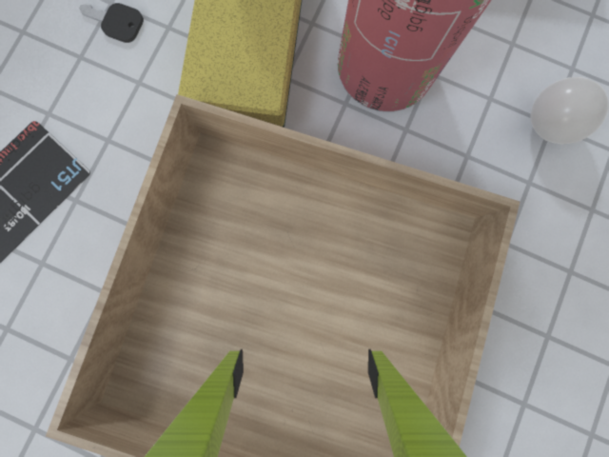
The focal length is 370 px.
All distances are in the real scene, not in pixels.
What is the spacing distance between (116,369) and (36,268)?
0.270 ft

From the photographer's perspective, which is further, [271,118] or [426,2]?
[271,118]

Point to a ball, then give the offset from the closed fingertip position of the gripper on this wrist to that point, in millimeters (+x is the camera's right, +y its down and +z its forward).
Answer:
(569,110), offset (154, -114, 89)

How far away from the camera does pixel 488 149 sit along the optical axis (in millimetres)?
251

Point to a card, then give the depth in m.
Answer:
[33,183], 0.243 m

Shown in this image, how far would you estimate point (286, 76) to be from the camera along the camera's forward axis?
0.23 m

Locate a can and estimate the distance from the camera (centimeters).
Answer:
(401,48), 18.2 centimeters

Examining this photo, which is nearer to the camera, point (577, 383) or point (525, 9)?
point (577, 383)

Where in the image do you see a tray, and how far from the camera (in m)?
(284, 292), 0.235 m

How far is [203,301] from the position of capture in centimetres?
23.3

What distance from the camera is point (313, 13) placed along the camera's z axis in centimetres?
26.2

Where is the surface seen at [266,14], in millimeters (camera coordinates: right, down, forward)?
(-23, -132, 231)

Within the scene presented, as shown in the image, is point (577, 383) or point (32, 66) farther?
point (32, 66)

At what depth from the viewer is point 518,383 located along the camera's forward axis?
0.23 metres

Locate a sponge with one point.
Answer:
[242, 56]

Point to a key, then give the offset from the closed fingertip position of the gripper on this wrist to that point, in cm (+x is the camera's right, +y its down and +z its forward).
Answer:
[116,21], offset (-12.8, -18.6, 12.6)

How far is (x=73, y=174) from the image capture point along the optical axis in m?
0.24

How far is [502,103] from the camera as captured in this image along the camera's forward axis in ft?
0.84

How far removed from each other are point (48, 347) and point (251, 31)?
0.758 ft

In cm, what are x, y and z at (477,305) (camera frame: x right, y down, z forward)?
(9.4, 4.2, 20.3)

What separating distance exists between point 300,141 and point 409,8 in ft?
0.26

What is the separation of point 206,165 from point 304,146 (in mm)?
73

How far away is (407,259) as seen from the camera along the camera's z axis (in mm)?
238
